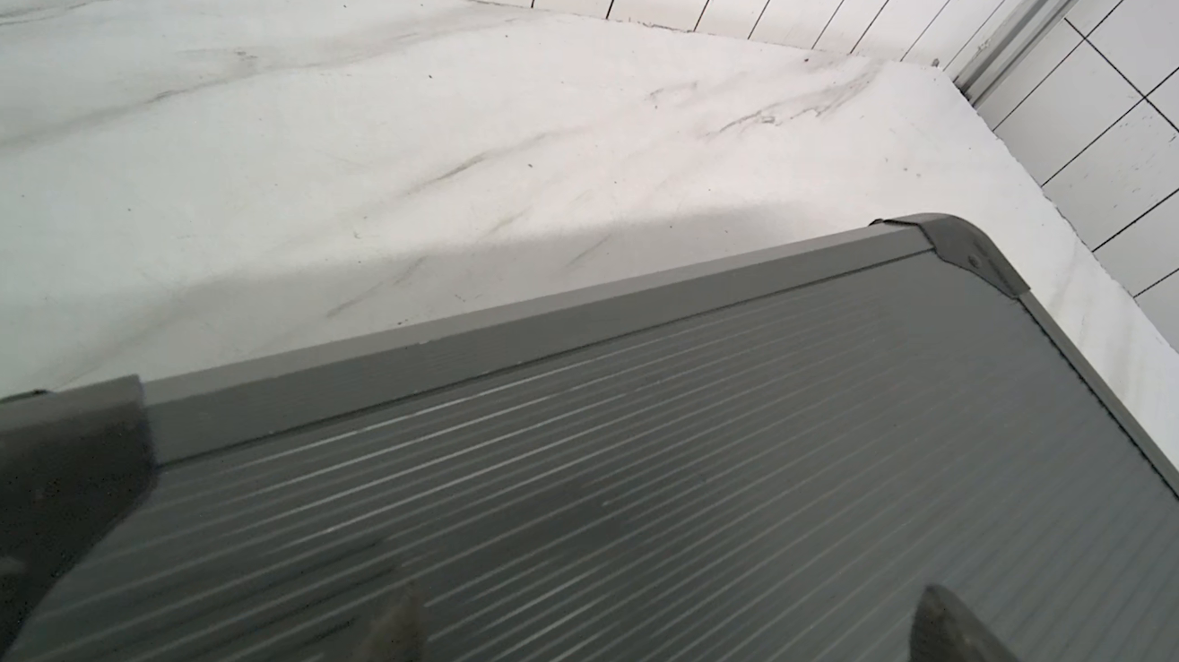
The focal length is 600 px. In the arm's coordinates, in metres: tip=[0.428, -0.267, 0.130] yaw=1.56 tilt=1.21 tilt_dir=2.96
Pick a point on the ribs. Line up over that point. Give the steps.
Ribs: pixel (667, 603)
Going straight down, the gripper lands at: (614, 627)
Offset right in the image ~ 0.010 m
Offset up in the image ~ 0.004 m
Image right, in the arm's axes = (cos(yaw), sin(yaw)) = (cos(1.56), sin(1.56)) = (0.011, 1.000)
Image up, in the arm's axes = (-sin(yaw), cos(yaw)) = (-1.000, 0.011)
Move = offset right * image right + offset up * image up = 0.010 * (0.011, 1.000) + 0.004 * (-1.000, 0.011) = (-0.004, 0.010) m
Goal = tip + move = (0.428, -0.267) + (-0.004, 0.010) = (0.424, -0.257) m
Length of the move = sqrt((-0.004)**2 + 0.010**2) = 0.011 m
Lined up before moving (within 0.02 m)? 0.011 < 0.02, so yes
